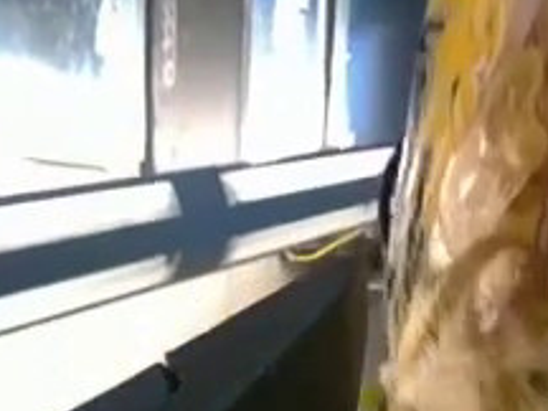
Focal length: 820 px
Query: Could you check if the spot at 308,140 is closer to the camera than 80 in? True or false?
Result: false
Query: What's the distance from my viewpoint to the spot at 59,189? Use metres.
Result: 1.570 m
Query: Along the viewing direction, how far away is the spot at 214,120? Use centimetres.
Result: 227.5 cm
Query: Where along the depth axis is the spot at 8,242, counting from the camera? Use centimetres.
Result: 142.3 cm
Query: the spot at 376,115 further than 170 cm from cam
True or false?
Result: true
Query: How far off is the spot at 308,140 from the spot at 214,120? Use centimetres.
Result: 44.0 cm
